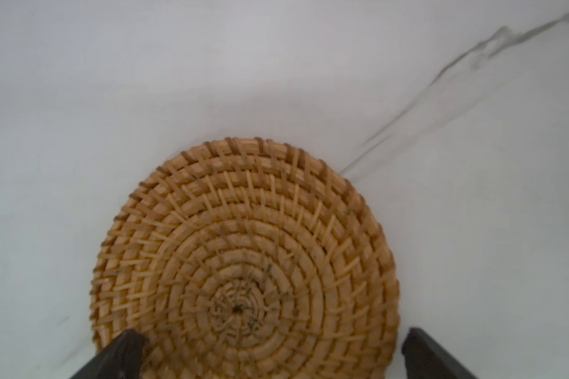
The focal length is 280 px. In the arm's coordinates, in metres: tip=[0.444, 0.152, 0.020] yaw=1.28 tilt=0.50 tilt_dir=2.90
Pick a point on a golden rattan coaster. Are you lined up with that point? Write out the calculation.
Golden rattan coaster: pixel (246, 294)
Going straight down, the gripper lands at: (273, 348)
Error right in the picture ≈ -0.009 m
Error up in the picture ≈ 0.017 m
Picture right, in the arm's axes = (cos(yaw), sin(yaw)) = (cos(1.28), sin(1.28)) = (0.287, 0.958)
Picture up, in the arm's axes = (-sin(yaw), cos(yaw)) = (-0.958, 0.287)
Move = error right × picture right + error up × picture up = -0.009 × (0.287, 0.958) + 0.017 × (-0.958, 0.287) = (-0.019, -0.004) m
New position = tip + move = (0.444, 0.152) + (-0.019, -0.004) = (0.425, 0.148) m
Length of the move = √((-0.019)² + (-0.004)²) = 0.019 m
Lined up (within 0.02 m)? 0.019 < 0.02, so yes
